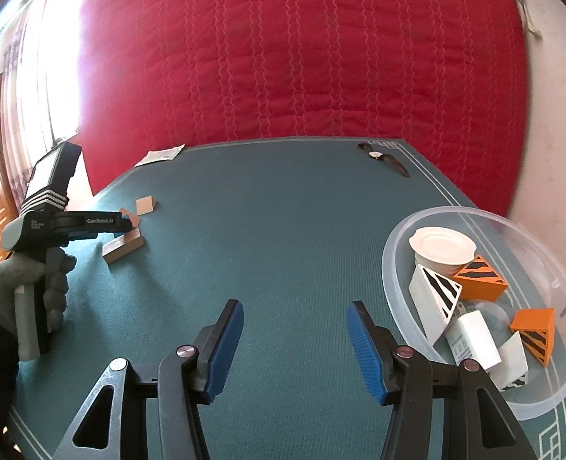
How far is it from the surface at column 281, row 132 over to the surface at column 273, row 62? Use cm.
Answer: Best guess: 20.7 centimetres.
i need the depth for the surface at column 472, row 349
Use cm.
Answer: Around 9.8 centimetres.
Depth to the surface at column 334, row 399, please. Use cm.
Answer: I'd estimate 11.6 centimetres.
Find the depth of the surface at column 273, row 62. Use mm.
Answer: Maybe 529 millimetres.
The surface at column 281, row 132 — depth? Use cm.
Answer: Somewhere near 63.2 centimetres.
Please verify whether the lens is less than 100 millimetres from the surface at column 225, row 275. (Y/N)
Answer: N
